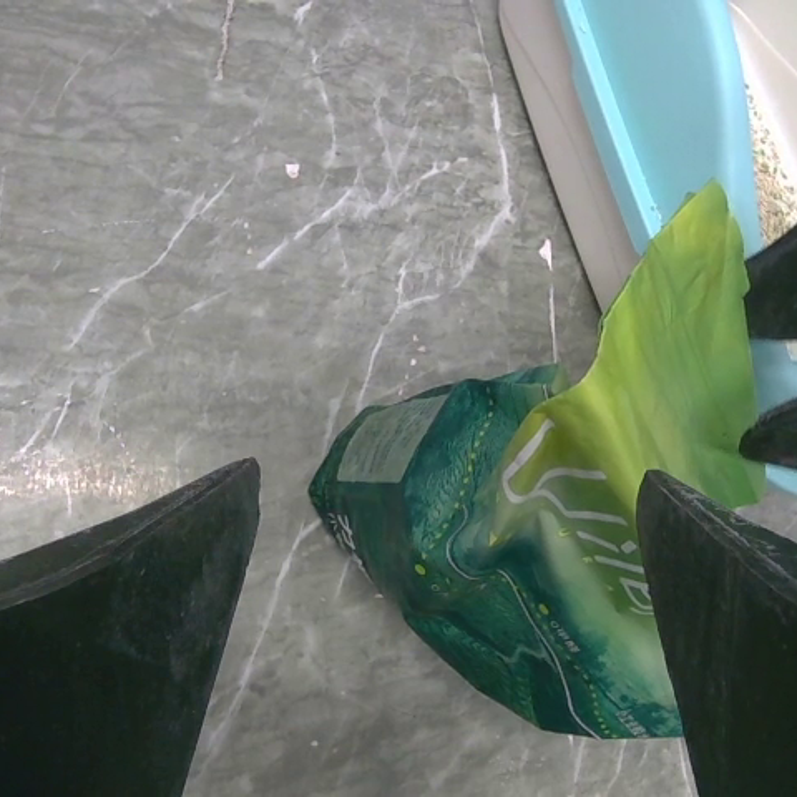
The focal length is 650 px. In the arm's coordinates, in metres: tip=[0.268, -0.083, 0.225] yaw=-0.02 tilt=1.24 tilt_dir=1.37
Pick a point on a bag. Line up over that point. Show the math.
Bag: pixel (480, 498)
Where the gripper would land: (274, 552)
Gap right in the image ≈ 0.046 m
Gap up in the image ≈ 0.010 m
Image right, in the arm's axes = (cos(yaw), sin(yaw)) = (cos(-0.02), sin(-0.02)) = (1.000, -0.020)
Image up, in the arm's axes = (-sin(yaw), cos(yaw)) = (0.020, 1.000)
Move = gap right · image right + gap up · image up = 0.046 · (1.000, -0.020) + 0.010 · (0.020, 1.000) = (0.046, 0.009) m
New position = tip + move = (0.268, -0.083) + (0.046, 0.009) = (0.314, -0.074) m
Distance to move = √(0.046² + 0.009²) = 0.047 m
Already lined up (within 0.02 m)? 0.047 ≥ 0.02, so no
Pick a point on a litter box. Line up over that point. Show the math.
Litter box: pixel (658, 98)
Where the gripper would land: (274, 552)
Gap right in the image ≈ 0.161 m
Gap up in the image ≈ 0.246 m
Image right, in the arm's axes = (cos(yaw), sin(yaw)) = (cos(-0.02), sin(-0.02)) = (1.000, -0.020)
Image up, in the arm's axes = (-sin(yaw), cos(yaw)) = (0.020, 1.000)
Move = gap right · image right + gap up · image up = 0.161 · (1.000, -0.020) + 0.246 · (0.020, 1.000) = (0.166, 0.243) m
New position = tip + move = (0.268, -0.083) + (0.166, 0.243) = (0.434, 0.160) m
Distance to move = √(0.166² + 0.243²) = 0.294 m
Already lined up (within 0.02 m)? 0.294 ≥ 0.02, so no
